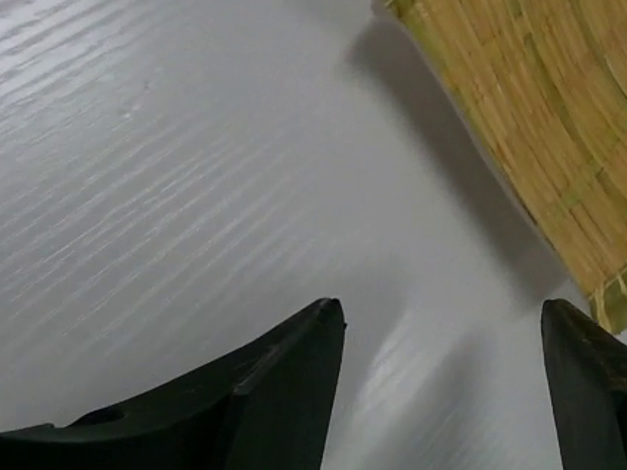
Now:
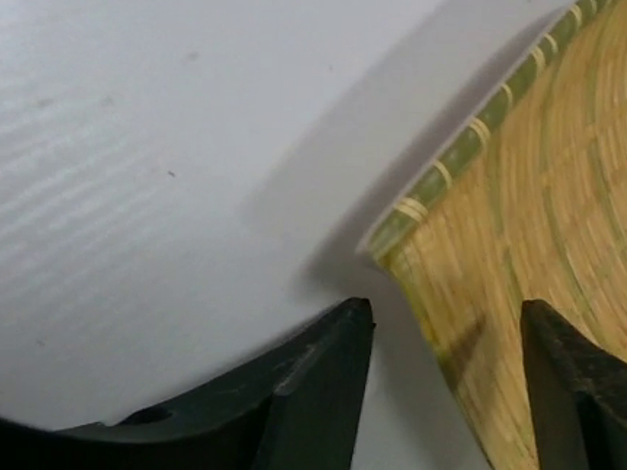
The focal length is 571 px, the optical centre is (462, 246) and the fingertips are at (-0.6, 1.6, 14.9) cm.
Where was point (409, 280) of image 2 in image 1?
[423, 33]
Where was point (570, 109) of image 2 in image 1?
out of view
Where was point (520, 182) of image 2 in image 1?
out of view
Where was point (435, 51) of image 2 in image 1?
out of view
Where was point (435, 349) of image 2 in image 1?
[457, 98]
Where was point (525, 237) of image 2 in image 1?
[552, 33]
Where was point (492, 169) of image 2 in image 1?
out of view
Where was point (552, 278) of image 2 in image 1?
[591, 82]
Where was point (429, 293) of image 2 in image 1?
[446, 47]
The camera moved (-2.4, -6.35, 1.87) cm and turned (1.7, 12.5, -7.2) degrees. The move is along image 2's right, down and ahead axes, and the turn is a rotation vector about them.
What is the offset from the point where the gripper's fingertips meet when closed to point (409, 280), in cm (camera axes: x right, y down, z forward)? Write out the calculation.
Same point in image 1: (423, 33)
Lens distortion: small
With the camera's turn undone = (423, 33) rotated by (-1.7, -12.5, 7.2) degrees = (323, 34)
Parallax in y = 34 - 280 = -246 px
Pixels from centre = 34 - 246 = -212 px
Depth = (focal length * move down - pixels from centre * move ahead) / parallax = (571 * (-6.35) - (-212) * 1.87) / (-246) = (-3625.85 - (-396.44)) / (-246) = -3229.41 / (-246) = 13.1 cm
Right of the camera = (x - centre x) * depth / focal length = (409 - 462) * 13.1 / 571 = -1.2 cm
Down from the camera = (y - centre y) * depth / focal length = (280 - 246) * 13.1 / 571 = 0.8 cm
Offset = (right, down, depth) - fingertips = (-1.2, 0.8, 13.1) - (-0.6, 1.6, 14.9) = (-0.6, -0.8, -1.8) cm
Between the fingers? no
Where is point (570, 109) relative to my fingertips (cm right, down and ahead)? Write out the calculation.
Same point in image 1: out of view, so can't triangulate
Depth ~ 20.8 cm
Right of the camera = (x - centre x) * depth / focal length = (570 - 462) * 20.8 / 571 = 3.9 cm
Down from the camera = (y - centre y) * depth / focal length = (109 - 246) * 20.8 / 571 = -5.0 cm
Offset = (right, down, depth) - fingertips = (3.9, -5.0, 20.8) - (-0.6, 1.6, 14.9) = (4.5, -6.6, 5.9) cm
Between the fingers? no
